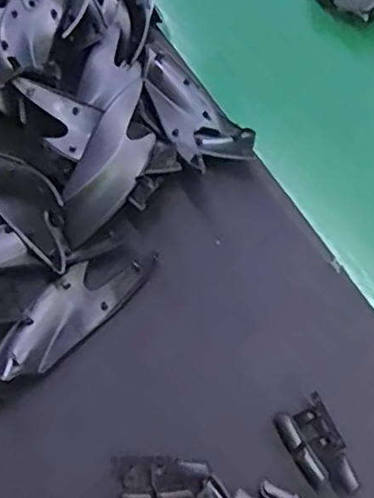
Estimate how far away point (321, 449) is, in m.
0.271
